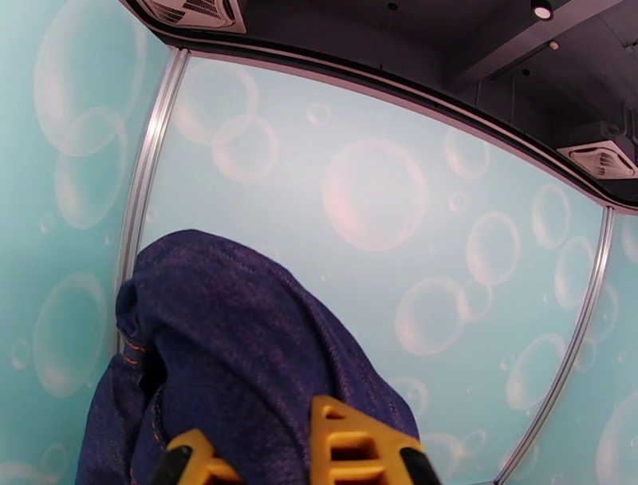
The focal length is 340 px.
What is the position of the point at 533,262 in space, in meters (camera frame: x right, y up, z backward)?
(0.583, -0.041, -0.676)

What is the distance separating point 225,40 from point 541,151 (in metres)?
3.264

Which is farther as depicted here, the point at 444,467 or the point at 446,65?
the point at 446,65

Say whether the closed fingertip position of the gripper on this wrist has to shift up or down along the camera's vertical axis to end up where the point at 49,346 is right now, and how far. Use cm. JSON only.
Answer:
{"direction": "down", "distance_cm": 11.6}

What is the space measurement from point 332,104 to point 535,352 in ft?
2.718

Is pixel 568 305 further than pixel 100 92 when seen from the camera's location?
Yes

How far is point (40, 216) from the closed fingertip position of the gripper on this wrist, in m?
0.452

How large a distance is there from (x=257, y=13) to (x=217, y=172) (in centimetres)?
277.4

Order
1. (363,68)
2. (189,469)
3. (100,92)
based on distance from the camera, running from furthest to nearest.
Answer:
(363,68)
(100,92)
(189,469)

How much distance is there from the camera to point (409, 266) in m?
0.668

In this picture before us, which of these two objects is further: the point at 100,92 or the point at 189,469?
the point at 100,92

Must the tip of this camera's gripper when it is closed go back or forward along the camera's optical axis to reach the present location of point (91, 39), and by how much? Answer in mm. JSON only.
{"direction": "forward", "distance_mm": 238}

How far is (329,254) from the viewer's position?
2.165 ft

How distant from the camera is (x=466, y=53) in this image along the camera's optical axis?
2385mm

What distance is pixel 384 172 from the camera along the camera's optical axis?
25.27 inches

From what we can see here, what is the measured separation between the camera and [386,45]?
2.586 meters

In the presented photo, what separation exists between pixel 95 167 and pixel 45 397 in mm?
403

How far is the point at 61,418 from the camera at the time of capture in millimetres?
426

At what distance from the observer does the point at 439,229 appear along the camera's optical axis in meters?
0.660

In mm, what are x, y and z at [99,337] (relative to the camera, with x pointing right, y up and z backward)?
(-417, -190, -581)

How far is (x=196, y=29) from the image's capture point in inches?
95.80

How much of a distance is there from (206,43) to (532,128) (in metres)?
3.426

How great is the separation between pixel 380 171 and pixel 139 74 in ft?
1.662

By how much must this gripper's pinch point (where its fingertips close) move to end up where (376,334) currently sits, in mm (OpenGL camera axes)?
(159, -140, -592)

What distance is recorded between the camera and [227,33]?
245.9cm

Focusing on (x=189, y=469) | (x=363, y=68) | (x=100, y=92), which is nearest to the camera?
(x=189, y=469)

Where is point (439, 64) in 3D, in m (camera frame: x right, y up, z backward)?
(1.345, 1.737, -2.628)
